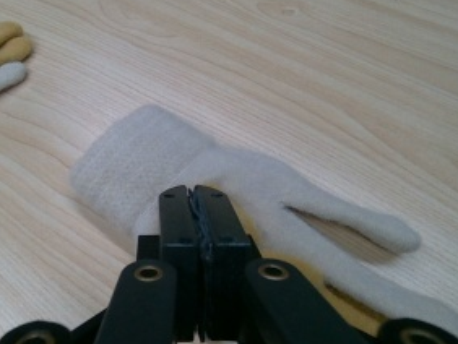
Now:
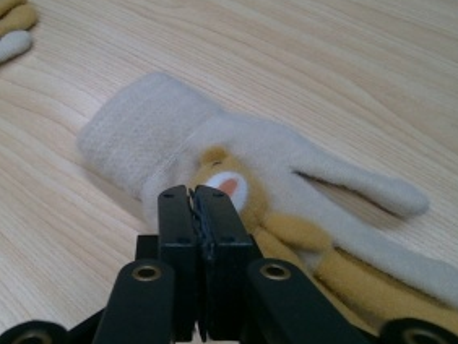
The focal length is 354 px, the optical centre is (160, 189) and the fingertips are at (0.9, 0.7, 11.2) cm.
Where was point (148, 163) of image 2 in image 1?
[139, 200]
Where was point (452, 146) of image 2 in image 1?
[444, 178]
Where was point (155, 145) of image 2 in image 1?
[146, 182]
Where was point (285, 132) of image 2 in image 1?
[276, 166]
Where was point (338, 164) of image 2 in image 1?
[329, 200]
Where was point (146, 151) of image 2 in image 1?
[138, 188]
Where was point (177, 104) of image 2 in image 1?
[169, 139]
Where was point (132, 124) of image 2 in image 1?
[123, 160]
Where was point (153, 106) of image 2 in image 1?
[145, 141]
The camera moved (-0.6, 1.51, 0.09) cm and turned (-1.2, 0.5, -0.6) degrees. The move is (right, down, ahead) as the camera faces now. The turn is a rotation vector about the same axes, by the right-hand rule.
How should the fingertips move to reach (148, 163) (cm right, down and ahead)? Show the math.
Match in image 1: (139, 200)
Lens distortion: small
With the camera's turn undone = (139, 200) rotated by (1.2, -0.5, 0.6) degrees = (136, 192)
Disparity in y = 192 − 163 = 29 px
Pixels from centre = 192 − 189 = 3 px
Depth = (focal length × move down − pixels from centre × move ahead) / disparity = (354 × 1.51 − 3 × 0.09) / 29 = (534.54 − 0.27) / 29 = 534.27 / 29 = 18.4 cm
Right of the camera = (x − centre x) × depth / focal length = (148 − 160) × 18.4 / 354 = -0.6 cm
Down from the camera = (y − centre y) × depth / focal length = (163 − 189) × 18.4 / 354 = -1.4 cm
From the fingertips = (right, down, depth) − fingertips = (-0.6, -1.4, 18.4) − (0.9, 0.7, 11.2) = (-1.5, -2.1, 7.2) cm
Would closing now pinch that exact spot? no
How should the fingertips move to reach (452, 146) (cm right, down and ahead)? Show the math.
Match in image 1: (444, 178)
Lens distortion: small
With the camera's turn undone = (444, 178) rotated by (1.2, -0.5, 0.6) degrees = (439, 174)
Disparity in y = 174 − 146 = 28 px
Pixels from centre = 174 − 189 = -15 px
Depth = (focal length × move down − pixels from centre × move ahead) / disparity = (354 × 1.51 − (-15) × 0.09) / 28 = (534.54 − (-1.35)) / 28 = 535.89 / 28 = 19.1 cm
Right of the camera = (x − centre x) × depth / focal length = (452 − 160) × 19.1 / 354 = 15.8 cm
Down from the camera = (y − centre y) × depth / focal length = (146 − 189) × 19.1 / 354 = -2.3 cm
From the fingertips = (right, down, depth) − fingertips = (15.8, -2.3, 19.1) − (0.9, 0.7, 11.2) = (14.9, -3.0, 7.9) cm
Would closing now pinch that exact spot? no
